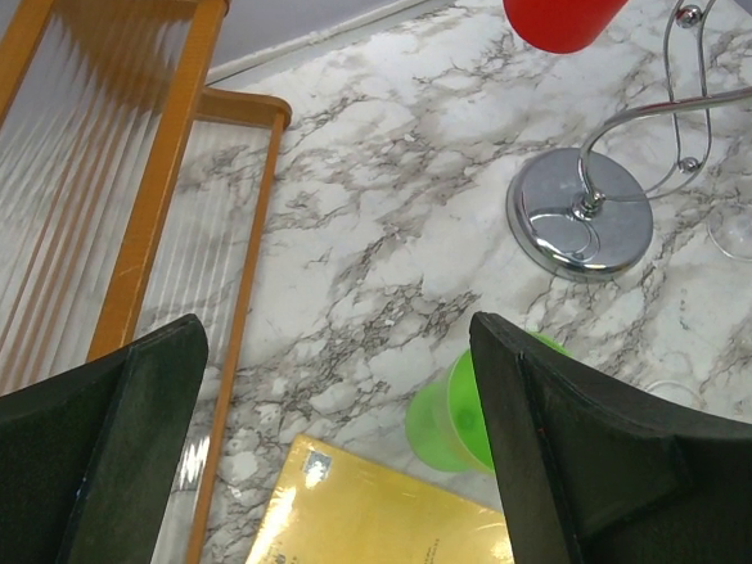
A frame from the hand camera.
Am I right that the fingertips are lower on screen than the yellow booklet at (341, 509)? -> No.
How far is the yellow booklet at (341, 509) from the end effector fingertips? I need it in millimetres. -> ~293 mm.
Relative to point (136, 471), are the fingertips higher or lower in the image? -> Higher.
